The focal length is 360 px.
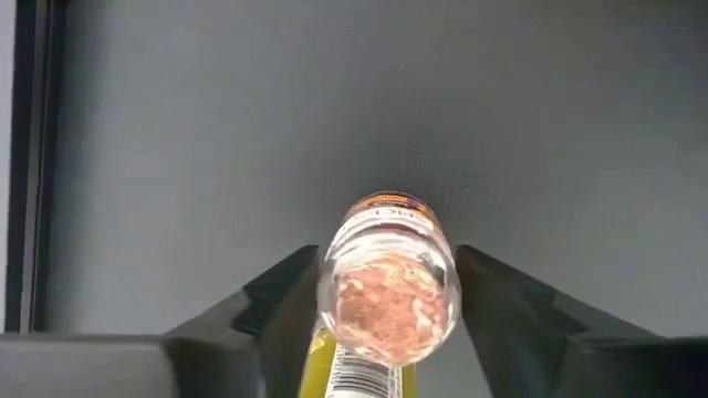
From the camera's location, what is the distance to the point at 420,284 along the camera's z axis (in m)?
0.09

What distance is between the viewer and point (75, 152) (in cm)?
15.0

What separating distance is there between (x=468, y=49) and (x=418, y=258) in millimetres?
81

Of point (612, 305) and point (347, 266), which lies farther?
point (612, 305)

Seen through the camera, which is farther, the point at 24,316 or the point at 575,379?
the point at 24,316

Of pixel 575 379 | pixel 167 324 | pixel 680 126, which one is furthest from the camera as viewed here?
pixel 167 324

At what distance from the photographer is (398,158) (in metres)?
0.14

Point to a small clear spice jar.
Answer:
[386, 307]

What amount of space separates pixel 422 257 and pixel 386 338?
23 mm

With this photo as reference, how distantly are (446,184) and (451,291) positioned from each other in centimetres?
5.7

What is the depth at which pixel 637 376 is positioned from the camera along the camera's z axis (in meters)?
0.05

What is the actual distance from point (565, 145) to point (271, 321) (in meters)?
0.12

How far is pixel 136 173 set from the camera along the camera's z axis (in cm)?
15.0

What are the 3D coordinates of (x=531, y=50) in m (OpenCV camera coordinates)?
(0.061, -0.053, 0.124)

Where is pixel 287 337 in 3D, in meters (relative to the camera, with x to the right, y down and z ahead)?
(-0.014, 0.027, 0.071)

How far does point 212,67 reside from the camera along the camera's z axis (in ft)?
0.45

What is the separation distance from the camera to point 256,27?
0.431ft

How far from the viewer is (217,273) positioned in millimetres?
156
